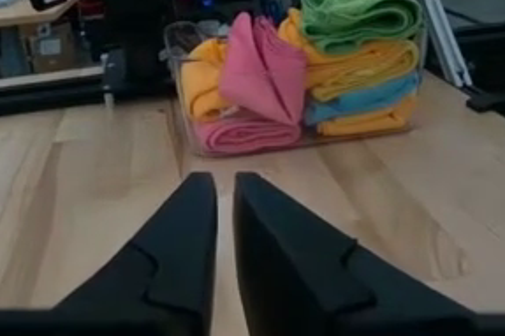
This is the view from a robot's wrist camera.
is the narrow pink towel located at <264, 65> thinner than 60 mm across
No

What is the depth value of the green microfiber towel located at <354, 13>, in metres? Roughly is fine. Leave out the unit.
0.53

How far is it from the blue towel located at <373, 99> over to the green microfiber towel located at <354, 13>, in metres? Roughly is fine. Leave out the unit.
0.09

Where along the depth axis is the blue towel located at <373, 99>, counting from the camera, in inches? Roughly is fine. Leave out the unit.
22

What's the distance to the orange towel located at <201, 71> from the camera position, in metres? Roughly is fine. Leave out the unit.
0.60

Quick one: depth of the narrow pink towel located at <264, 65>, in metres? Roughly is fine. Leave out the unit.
0.57

